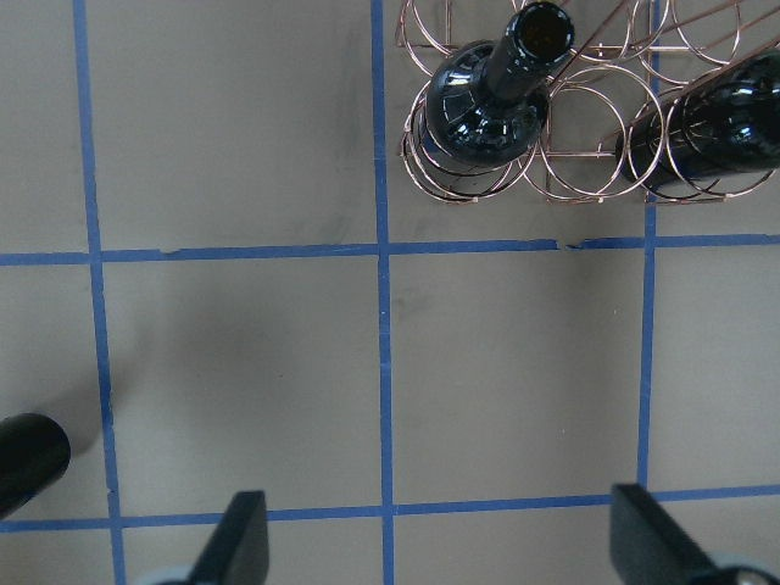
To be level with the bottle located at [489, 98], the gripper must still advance 142 mm.
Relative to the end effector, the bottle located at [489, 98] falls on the right.
